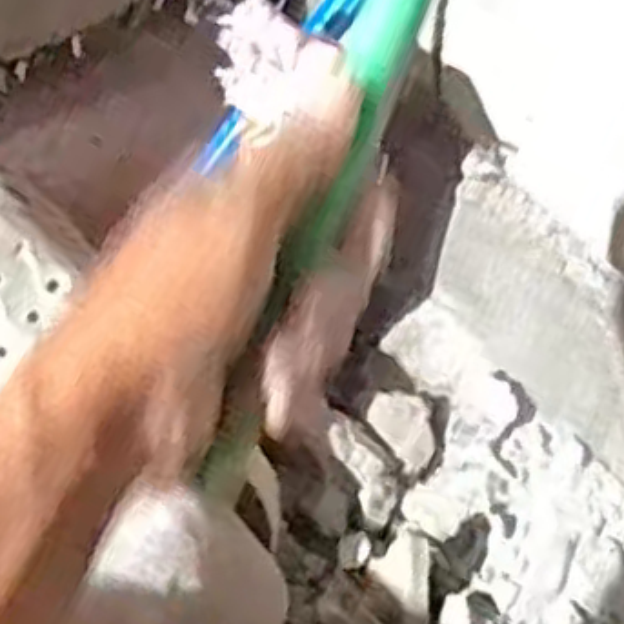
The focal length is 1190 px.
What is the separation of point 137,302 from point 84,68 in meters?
0.332

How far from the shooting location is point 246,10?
571 mm

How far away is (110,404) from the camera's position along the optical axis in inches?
13.77

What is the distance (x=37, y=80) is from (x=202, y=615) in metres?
0.307

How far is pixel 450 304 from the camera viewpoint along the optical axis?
2.622 feet

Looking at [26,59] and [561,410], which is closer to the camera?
[26,59]

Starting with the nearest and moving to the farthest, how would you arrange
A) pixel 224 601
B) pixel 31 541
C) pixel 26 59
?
1. pixel 31 541
2. pixel 26 59
3. pixel 224 601

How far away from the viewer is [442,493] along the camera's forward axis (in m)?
0.753

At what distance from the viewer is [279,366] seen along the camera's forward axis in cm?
38.5

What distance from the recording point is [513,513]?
73.8 centimetres

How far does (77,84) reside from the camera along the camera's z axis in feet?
2.133

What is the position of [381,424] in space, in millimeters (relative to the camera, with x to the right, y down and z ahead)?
(45, 72, 772)

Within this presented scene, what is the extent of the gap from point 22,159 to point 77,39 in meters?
0.075

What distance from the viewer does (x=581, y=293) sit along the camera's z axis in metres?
0.674

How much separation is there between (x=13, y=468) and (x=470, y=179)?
41.9 cm

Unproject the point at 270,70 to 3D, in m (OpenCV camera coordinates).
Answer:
(-0.021, -0.118, 0.574)

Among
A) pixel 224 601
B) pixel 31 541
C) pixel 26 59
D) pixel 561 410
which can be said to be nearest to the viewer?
pixel 31 541

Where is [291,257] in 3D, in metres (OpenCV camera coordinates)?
(-0.006, -0.018, 0.379)

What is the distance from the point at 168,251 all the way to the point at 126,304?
1.9 centimetres

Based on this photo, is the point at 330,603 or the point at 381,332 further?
the point at 381,332

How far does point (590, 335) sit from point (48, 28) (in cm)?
34.8

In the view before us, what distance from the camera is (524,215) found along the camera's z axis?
0.684m

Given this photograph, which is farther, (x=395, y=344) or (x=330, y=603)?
(x=395, y=344)
